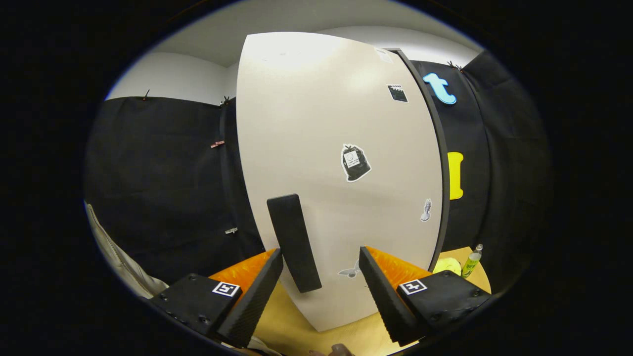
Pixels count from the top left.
Q1. So how far away from us is the surface at (218, 147) in this picture? Report lengths in inches.
A1. Approximately 34.6 inches.

Q2. Which is farther out, the surface at (218, 83) or the surface at (377, 289)?
A2. The surface at (218, 83).

Q3. What distance is the surface at (226, 218) from the camera at? Report lengths in inches.
A3. Approximately 33.9 inches.

Q4. How far off is the surface at (194, 122) from whoever took this picture? Report lengths in inches.
A4. Approximately 28.1 inches.

Q5. In this picture, how far from the camera is the surface at (209, 103)? Report lengths in inches.
A5. Approximately 32.3 inches.

Q6. What's the distance to the surface at (210, 191) from the camera position? Report lengths in inches.
A6. Approximately 31.7 inches.

